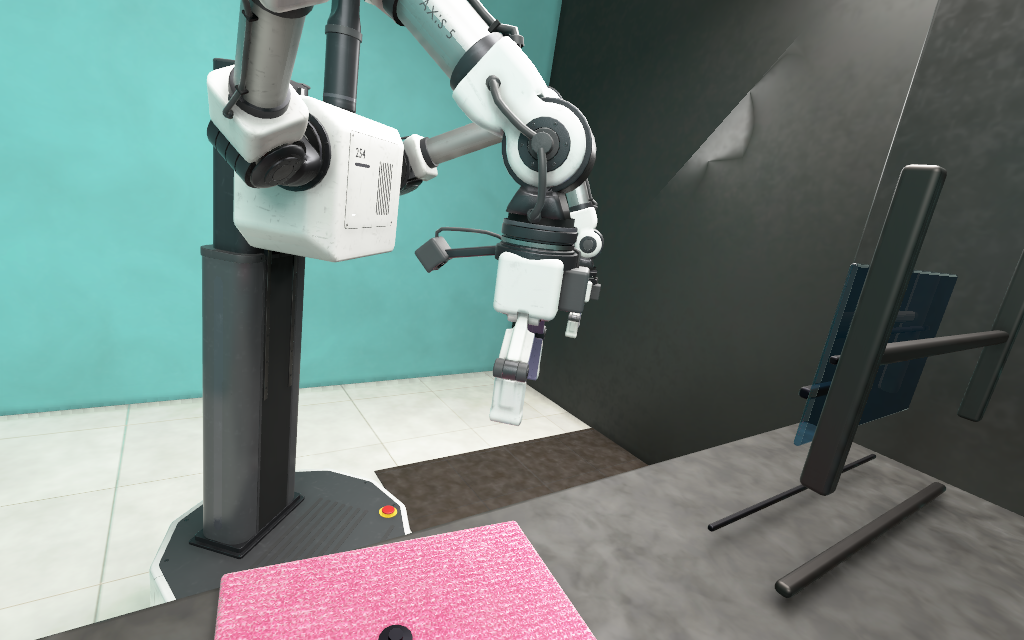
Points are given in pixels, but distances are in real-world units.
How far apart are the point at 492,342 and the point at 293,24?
8.691 ft

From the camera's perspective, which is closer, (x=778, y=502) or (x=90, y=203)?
(x=778, y=502)

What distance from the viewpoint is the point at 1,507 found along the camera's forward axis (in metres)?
1.456

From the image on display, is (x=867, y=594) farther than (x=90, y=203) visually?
No

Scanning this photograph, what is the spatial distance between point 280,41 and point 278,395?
80.8cm

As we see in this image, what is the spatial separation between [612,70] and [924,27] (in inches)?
50.22

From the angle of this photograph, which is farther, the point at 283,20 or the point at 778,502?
the point at 778,502

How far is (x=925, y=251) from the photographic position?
3.575ft

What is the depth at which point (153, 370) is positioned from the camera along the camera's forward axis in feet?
7.010

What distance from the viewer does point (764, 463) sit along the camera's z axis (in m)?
0.834

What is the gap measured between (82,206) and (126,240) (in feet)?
0.574

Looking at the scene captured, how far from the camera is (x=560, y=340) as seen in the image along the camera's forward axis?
109.14 inches

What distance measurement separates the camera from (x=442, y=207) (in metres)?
2.666

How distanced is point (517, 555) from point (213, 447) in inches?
32.58

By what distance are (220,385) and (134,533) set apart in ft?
2.732

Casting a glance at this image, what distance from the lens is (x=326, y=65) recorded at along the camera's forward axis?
901 mm

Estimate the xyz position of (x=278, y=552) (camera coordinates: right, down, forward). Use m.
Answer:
(-0.533, 0.531, 1.115)

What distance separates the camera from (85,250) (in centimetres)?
189.7

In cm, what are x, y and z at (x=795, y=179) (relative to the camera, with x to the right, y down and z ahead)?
(99.4, -49.3, 171.3)

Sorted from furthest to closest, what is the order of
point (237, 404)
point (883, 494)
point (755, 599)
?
point (237, 404), point (883, 494), point (755, 599)

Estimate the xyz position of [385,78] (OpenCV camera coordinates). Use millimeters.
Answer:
(-601, -1146, 2319)

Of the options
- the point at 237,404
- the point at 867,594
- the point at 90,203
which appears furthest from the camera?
the point at 90,203

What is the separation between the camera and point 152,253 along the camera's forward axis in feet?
6.615
